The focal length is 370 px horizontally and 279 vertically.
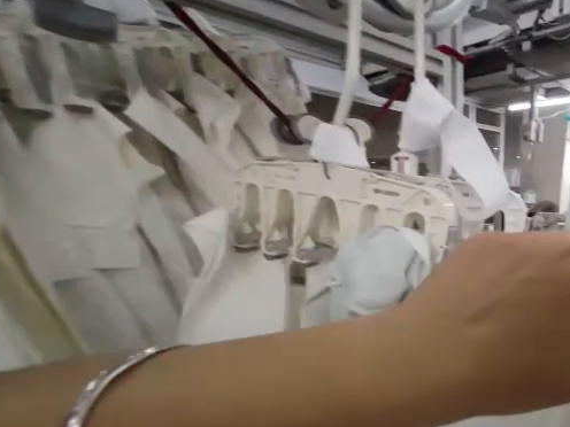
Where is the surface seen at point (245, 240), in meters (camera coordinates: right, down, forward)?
(-0.043, 0.043, 0.530)

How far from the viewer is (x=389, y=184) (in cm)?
35.2

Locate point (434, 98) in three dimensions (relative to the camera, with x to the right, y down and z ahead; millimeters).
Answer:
(127, -150, 359)

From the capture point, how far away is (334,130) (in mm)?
390

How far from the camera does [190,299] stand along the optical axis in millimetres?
563

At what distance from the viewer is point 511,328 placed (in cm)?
9.5

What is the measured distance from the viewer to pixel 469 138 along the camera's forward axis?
0.334 m

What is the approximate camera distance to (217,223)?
0.503 metres

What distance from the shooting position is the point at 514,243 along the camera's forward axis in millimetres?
111

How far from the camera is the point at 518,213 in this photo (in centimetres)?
33.4

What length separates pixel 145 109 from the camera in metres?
0.722

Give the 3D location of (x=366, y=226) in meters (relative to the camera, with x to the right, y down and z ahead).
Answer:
(0.066, 0.013, 0.381)
